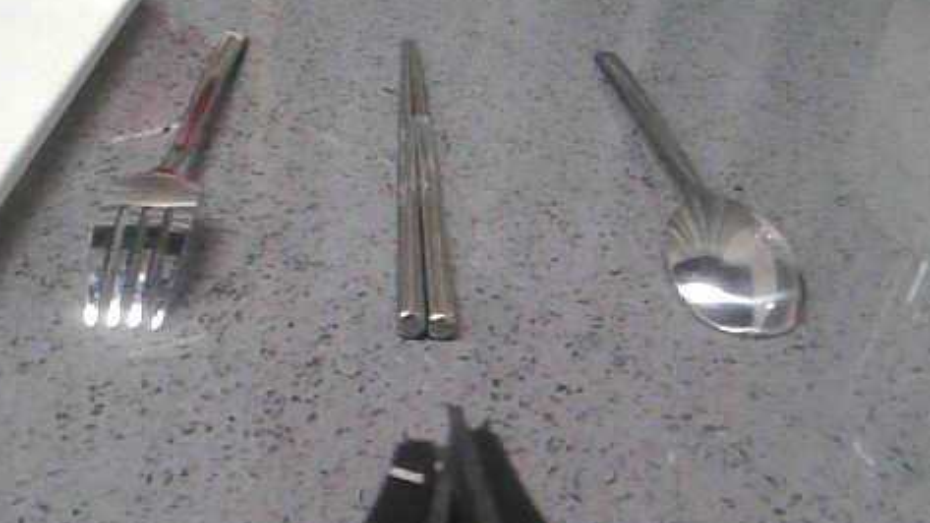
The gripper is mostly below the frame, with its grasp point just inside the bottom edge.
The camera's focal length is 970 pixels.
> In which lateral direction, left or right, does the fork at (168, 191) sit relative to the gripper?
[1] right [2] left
2
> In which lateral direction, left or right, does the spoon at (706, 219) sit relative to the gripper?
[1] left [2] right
2
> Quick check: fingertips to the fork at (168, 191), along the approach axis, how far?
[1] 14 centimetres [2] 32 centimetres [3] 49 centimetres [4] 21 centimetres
1
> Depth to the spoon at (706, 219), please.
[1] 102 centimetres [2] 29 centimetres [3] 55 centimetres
2
